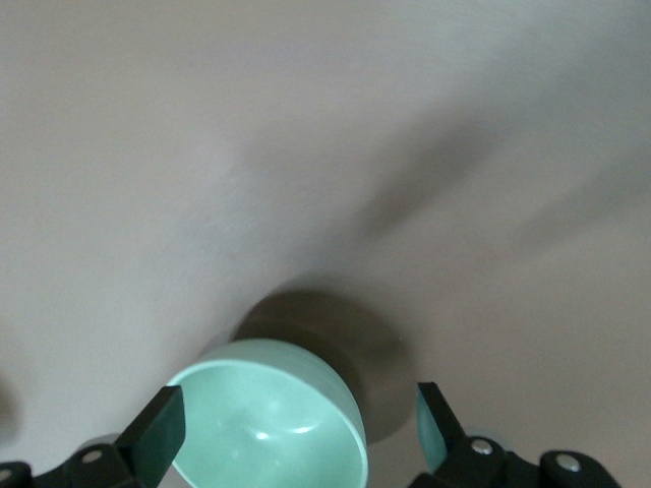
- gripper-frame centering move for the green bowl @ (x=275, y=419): 0.03 m to the left and 0.07 m down
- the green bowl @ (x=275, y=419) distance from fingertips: 0.13 m
